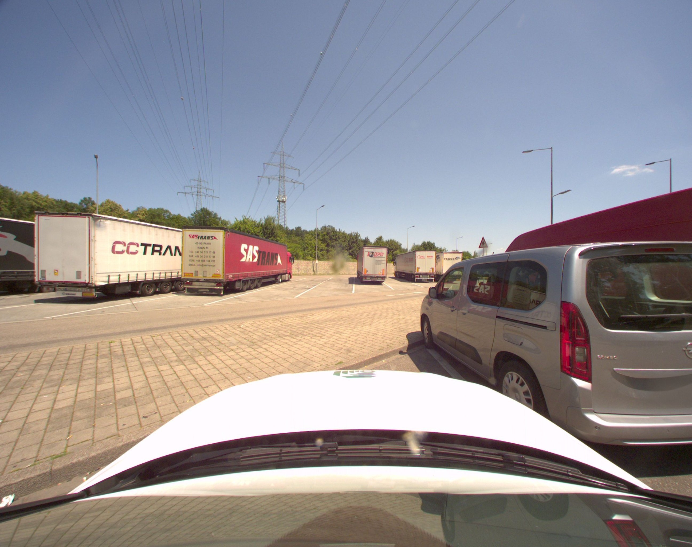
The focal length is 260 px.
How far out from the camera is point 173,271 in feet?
54.2

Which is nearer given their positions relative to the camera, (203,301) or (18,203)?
(203,301)

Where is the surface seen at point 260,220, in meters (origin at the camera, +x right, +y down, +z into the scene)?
(-15.73, -8.93, 45.19)

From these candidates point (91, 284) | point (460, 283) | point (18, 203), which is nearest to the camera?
point (460, 283)

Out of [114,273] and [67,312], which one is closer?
[67,312]

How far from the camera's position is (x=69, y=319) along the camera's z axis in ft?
28.1

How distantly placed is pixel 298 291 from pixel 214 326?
12.7 m

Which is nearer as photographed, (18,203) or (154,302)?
(154,302)

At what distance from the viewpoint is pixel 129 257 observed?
1330 cm

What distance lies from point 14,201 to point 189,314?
11027 centimetres

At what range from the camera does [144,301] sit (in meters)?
12.7

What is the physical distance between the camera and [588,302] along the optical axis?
7.03ft

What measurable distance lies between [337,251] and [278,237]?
14287mm

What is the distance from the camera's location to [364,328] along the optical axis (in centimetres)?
655

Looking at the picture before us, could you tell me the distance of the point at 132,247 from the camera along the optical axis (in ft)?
44.1

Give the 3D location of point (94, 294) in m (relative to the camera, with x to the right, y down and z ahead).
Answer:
(-11.53, 0.99, 11.66)

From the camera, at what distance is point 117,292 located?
12671mm

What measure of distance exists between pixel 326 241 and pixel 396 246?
2295 centimetres

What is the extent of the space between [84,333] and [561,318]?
9346 mm

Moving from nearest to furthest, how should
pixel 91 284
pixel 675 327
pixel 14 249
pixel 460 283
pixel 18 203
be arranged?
pixel 675 327, pixel 460 283, pixel 91 284, pixel 14 249, pixel 18 203

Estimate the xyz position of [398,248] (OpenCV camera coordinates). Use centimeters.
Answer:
(1343, -641, 7264)

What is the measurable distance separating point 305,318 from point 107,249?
1118 centimetres

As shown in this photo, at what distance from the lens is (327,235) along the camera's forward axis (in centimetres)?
5757
